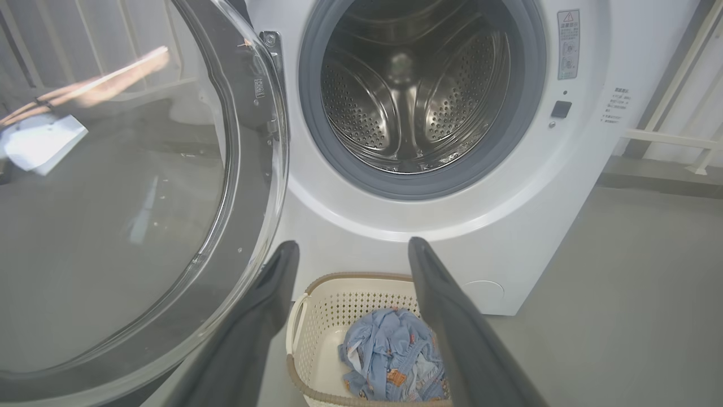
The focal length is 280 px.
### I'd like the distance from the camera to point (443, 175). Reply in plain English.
The range from the camera to point (443, 175) is 18.0 inches.

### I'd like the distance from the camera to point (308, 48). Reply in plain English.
The range from the camera to point (308, 48) is 13.7 inches.

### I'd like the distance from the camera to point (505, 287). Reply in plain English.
The range from the camera to point (505, 287) is 21.7 inches.

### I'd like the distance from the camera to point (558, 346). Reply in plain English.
The range from the camera to point (558, 346) is 22.3 inches.

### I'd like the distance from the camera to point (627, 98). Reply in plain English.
The range from the camera to point (627, 98) is 13.7 inches.

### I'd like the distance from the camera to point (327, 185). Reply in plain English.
The range from the camera to point (327, 185) is 18.2 inches.

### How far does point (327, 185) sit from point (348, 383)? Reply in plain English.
Straight-line distance, point (348, 383) to point (327, 185): 12.9 inches.

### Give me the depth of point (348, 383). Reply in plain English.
The camera sees point (348, 383) at a depth of 18.4 inches.

